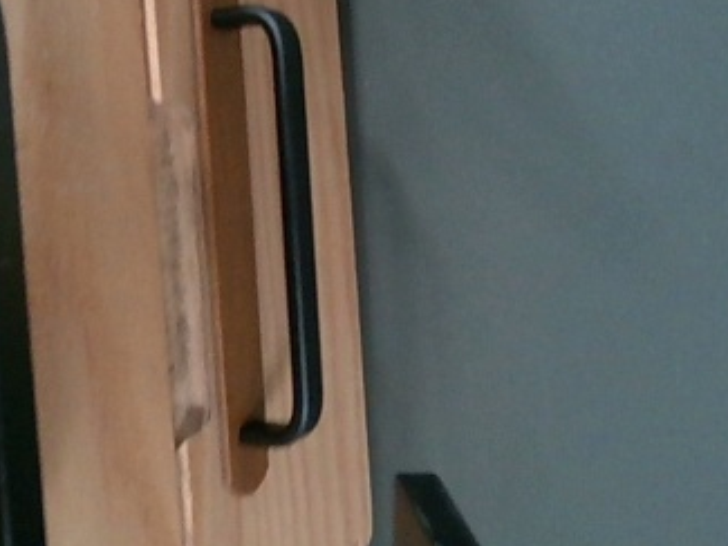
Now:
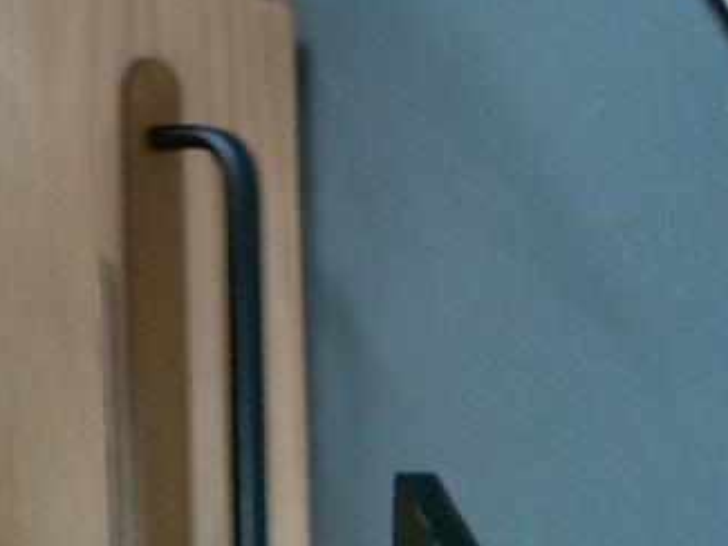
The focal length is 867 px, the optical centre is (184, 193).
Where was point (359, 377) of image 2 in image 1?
[399, 231]
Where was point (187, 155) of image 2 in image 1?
[244, 32]
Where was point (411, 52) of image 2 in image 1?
out of view
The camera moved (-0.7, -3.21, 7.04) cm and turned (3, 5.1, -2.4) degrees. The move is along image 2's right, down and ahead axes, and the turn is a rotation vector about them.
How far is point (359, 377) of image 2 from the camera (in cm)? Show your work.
In image 1: (399, 231)
Lens distortion: small
Corrected for the turn = (399, 231) rotated by (-3, -5.1, 2.4) degrees = (317, 283)
Disparity in y = 283 − 377 = -94 px
Pixels from centre = 283 − 193 = 90 px
Depth = (focal length × move down − pixels from centre × move ahead) / disparity = (867 × (-3.21) − 90 × 7.04) / (-94) = (-2783.07 − 633.6) / (-94) = -3416.67 / (-94) = 36.3 cm
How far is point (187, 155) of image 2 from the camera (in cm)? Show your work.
In image 1: (244, 32)
Lens distortion: small
Corrected for the turn = (244, 32) rotated by (-3, -5.1, 2.4) degrees = (172, 80)
Disparity in y = 80 − 155 = -75 px
Pixels from centre = 80 − 193 = -113 px
Depth = (focal length × move down − pixels from centre × move ahead) / disparity = (867 × (-3.21) − (-113) × 7.04) / (-75) = (-2783.07 − (-795.52)) / (-75) = -1987.55 / (-75) = 26.5 cm
